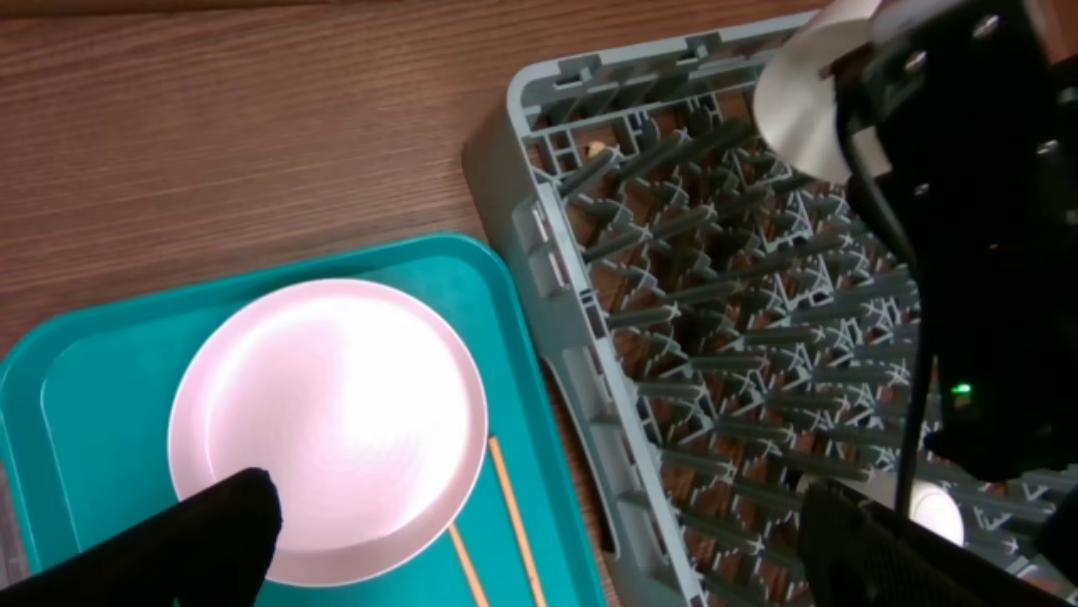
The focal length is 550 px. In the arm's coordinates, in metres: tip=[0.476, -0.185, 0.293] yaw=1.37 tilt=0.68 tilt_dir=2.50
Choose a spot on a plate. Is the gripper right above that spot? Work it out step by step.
Plate: pixel (330, 397)
Where the gripper would land: (396, 415)
Gap right in the picture ≈ -0.041 m
Gap up in the picture ≈ 0.012 m
Picture right, in the arm's axes = (cos(yaw), sin(yaw)) = (cos(1.37), sin(1.37)) = (0.199, 0.980)
Picture up, in the arm's axes = (-sin(yaw), cos(yaw)) = (-0.980, 0.199)
Move = gap right × picture right + gap up × picture up = -0.041 × (0.199, 0.980) + 0.012 × (-0.980, 0.199) = (-0.020, -0.038) m
Goal = tip + move = (0.476, -0.185) + (-0.020, -0.038) = (0.456, -0.223) m
Distance to move = √((-0.020)² + (-0.038)²) = 0.043 m
Lined up (within 0.02 m)? 0.043 ≥ 0.02, so no
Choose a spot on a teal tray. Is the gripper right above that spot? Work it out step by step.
Teal tray: pixel (91, 371)
Where the gripper would land: (396, 415)
Gap right in the picture ≈ -0.173 m
Gap up in the picture ≈ 0.025 m
Picture right, in the arm's axes = (cos(yaw), sin(yaw)) = (cos(1.37), sin(1.37)) = (0.199, 0.980)
Picture up, in the arm's axes = (-sin(yaw), cos(yaw)) = (-0.980, 0.199)
Move = gap right × picture right + gap up × picture up = -0.173 × (0.199, 0.980) + 0.025 × (-0.980, 0.199) = (-0.059, -0.165) m
Goal = tip + move = (0.476, -0.185) + (-0.059, -0.165) = (0.417, -0.350) m
Distance to move = √((-0.059)² + (-0.165)²) = 0.175 m
Lined up (within 0.02 m)? 0.175 ≥ 0.02, so no
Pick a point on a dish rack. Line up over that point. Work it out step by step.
Dish rack: pixel (720, 295)
Where the gripper would land: (396, 415)
Gap right in the picture ≈ 0.241 m
Gap up in the picture ≈ 0.094 m
Picture right, in the arm's axes = (cos(yaw), sin(yaw)) = (cos(1.37), sin(1.37)) = (0.199, 0.980)
Picture up, in the arm's axes = (-sin(yaw), cos(yaw)) = (-0.980, 0.199)
Move = gap right × picture right + gap up × picture up = 0.241 × (0.199, 0.980) + 0.094 × (-0.980, 0.199) = (-0.044, 0.255) m
Goal = tip + move = (0.476, -0.185) + (-0.044, 0.255) = (0.432, 0.070) m
Distance to move = √((-0.044)² + 0.255²) = 0.259 m
Lined up before the move (within 0.02 m)? 0.259 ≥ 0.02, so no
